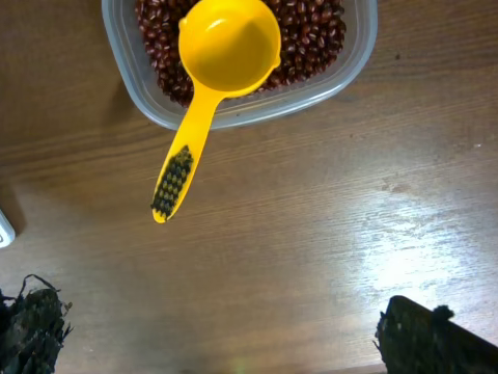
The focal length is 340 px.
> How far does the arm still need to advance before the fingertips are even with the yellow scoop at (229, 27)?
roughly 16.9 centimetres
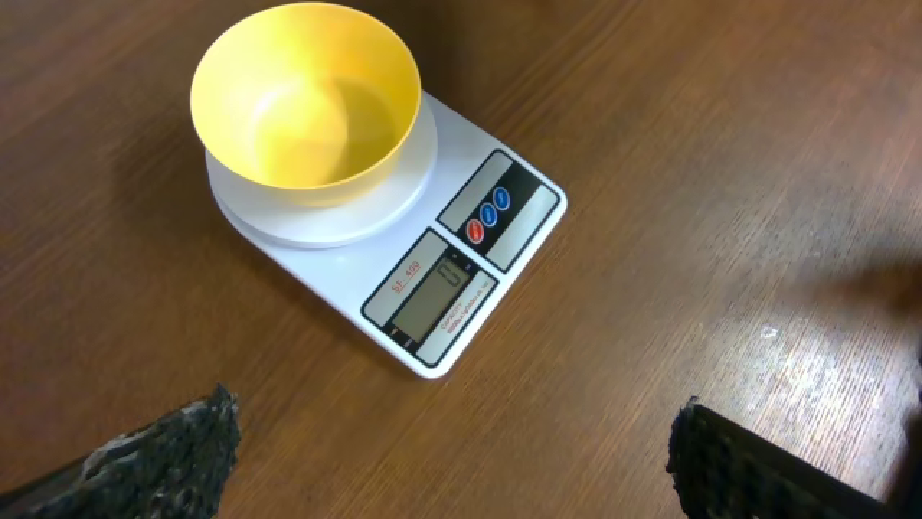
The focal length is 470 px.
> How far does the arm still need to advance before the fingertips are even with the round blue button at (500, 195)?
roughly 22.3 centimetres
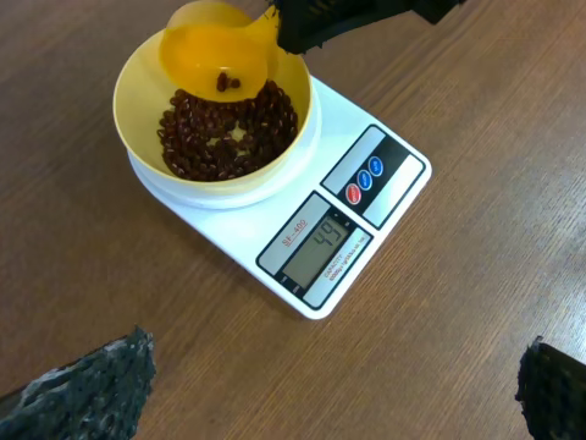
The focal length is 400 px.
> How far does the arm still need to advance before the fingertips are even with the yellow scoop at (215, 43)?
roughly 19.7 centimetres
